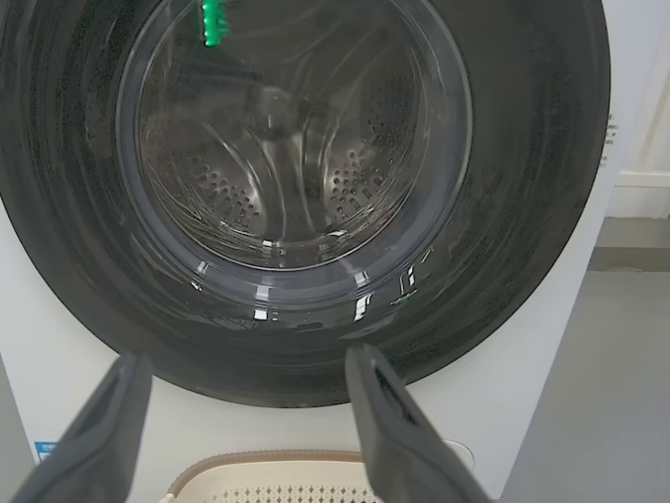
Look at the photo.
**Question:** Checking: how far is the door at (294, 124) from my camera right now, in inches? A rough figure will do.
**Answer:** About 18 in.

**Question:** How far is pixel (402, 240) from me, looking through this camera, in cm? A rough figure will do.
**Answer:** About 50 cm.

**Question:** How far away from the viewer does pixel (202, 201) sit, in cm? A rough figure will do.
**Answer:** About 47 cm.

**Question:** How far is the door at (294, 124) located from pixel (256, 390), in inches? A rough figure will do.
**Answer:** About 10 in.

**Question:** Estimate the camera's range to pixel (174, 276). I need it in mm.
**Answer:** About 447 mm.

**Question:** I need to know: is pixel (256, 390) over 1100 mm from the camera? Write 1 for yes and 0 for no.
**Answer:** 0

